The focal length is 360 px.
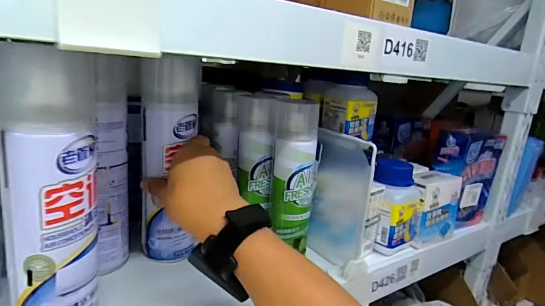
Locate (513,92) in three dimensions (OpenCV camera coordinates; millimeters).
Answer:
(415, -104, 614)

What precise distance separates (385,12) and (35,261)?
0.417 metres

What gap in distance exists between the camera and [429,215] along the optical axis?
1.718ft

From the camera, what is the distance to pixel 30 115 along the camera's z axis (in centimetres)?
24.8

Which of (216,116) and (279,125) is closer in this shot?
(279,125)

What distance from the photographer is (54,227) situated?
26.4 centimetres

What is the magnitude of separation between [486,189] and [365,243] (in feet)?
0.920

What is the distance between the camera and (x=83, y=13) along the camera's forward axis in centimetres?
21.2

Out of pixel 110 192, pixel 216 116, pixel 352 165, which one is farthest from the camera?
pixel 216 116

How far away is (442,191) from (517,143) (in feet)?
0.726

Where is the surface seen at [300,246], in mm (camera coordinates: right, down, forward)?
(36, 119, 452)

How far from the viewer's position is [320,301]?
268 millimetres

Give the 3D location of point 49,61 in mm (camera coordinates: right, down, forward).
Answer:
(-153, -63, 245)

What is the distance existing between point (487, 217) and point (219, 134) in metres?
0.509

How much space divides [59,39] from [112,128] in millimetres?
185

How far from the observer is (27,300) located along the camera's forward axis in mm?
274

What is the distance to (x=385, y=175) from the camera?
1.645 feet

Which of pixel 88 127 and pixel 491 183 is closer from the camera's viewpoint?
pixel 88 127

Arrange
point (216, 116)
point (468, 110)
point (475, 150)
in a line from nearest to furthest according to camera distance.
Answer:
point (216, 116)
point (475, 150)
point (468, 110)

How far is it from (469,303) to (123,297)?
634mm

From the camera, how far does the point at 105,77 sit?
14.38 inches

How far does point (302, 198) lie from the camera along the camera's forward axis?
42.8 centimetres

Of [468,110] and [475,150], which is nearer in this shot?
[475,150]
